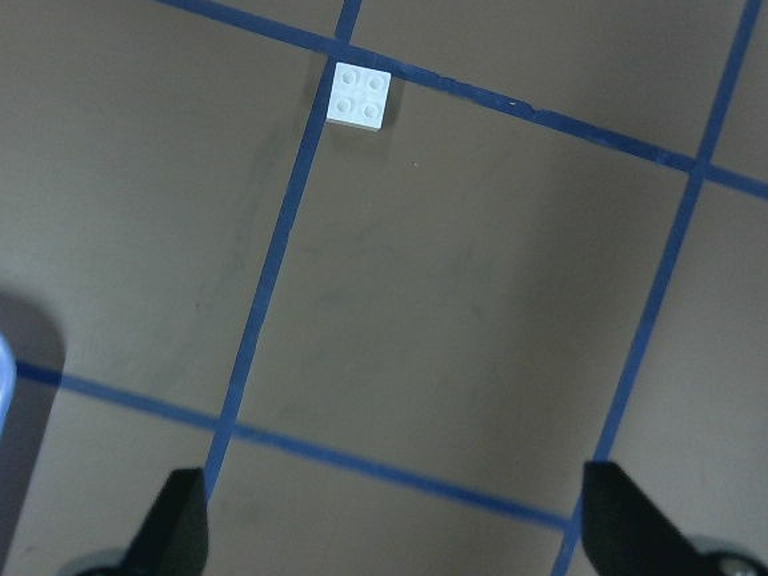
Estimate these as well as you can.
To land the fingertips on the block, translate the gripper 0 centimetres to the left, 13 centimetres up and 21 centimetres forward.
